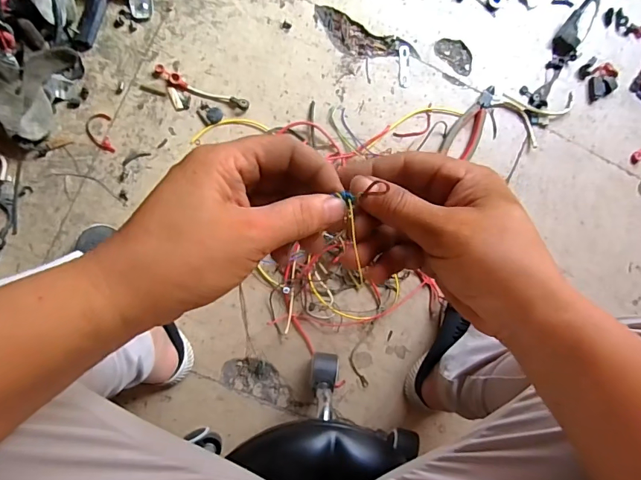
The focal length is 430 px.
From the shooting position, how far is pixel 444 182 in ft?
0.77

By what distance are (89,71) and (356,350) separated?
578 millimetres

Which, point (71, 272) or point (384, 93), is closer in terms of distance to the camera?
point (71, 272)

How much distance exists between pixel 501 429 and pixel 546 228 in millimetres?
462

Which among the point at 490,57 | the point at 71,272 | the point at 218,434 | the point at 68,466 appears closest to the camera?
the point at 71,272

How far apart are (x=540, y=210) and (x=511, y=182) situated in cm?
7.1

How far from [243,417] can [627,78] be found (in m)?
0.85

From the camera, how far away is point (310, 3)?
0.69 meters

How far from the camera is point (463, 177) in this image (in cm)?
22.8

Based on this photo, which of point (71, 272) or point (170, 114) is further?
point (170, 114)

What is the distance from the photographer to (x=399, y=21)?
2.302 feet

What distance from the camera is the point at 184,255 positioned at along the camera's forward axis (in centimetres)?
19.1

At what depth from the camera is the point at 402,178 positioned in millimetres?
244

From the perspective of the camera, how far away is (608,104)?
71.8 cm

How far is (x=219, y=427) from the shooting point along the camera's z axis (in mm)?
652

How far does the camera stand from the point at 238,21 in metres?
0.69

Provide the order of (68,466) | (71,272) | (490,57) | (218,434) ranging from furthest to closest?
(490,57), (218,434), (68,466), (71,272)

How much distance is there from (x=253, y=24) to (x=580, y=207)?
610 mm

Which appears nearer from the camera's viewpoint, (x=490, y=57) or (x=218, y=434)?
(x=218, y=434)

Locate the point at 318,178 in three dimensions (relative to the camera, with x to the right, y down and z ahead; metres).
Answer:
(-0.001, -0.033, 0.237)

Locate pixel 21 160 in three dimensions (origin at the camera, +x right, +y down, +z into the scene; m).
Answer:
(-0.426, -0.112, 0.648)

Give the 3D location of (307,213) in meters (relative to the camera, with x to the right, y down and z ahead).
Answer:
(-0.006, -0.013, 0.225)

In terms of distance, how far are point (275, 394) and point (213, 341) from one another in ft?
0.42
